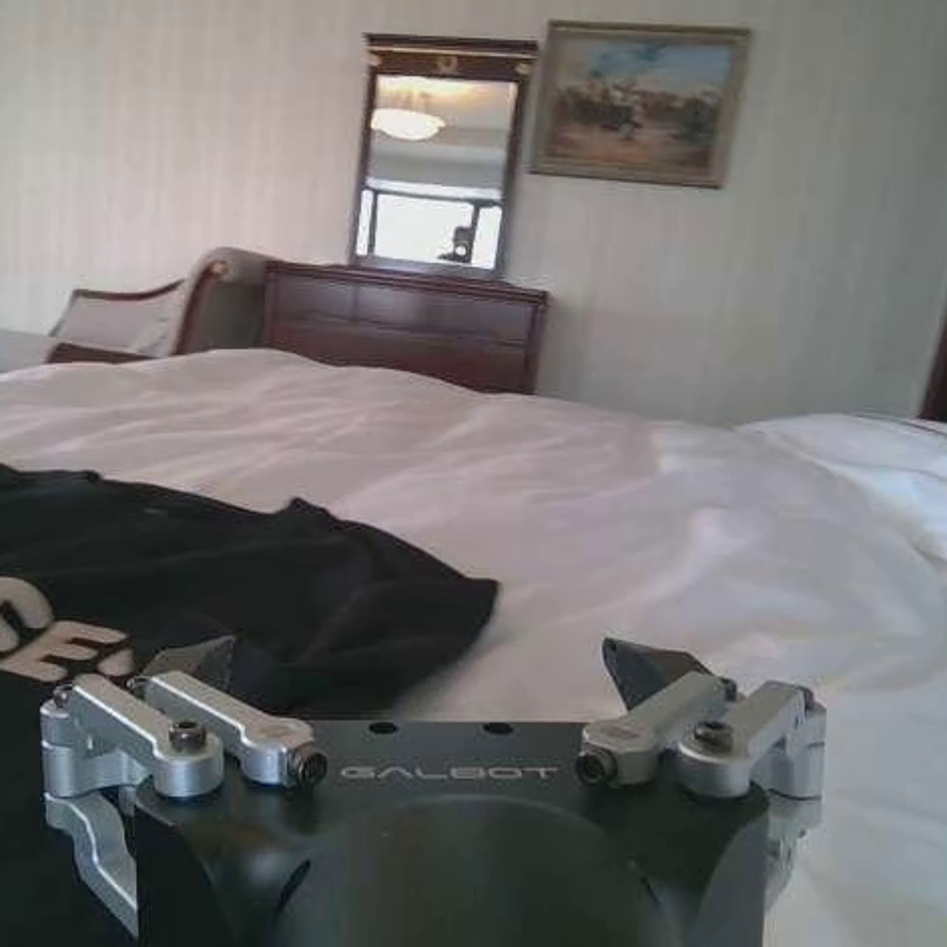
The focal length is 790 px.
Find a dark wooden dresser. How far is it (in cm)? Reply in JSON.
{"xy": [462, 332], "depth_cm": 312.8}
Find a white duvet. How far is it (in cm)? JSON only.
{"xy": [849, 556], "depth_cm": 64.4}
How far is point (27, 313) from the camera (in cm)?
410.0
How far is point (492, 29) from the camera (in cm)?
335.1
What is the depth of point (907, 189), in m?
3.121
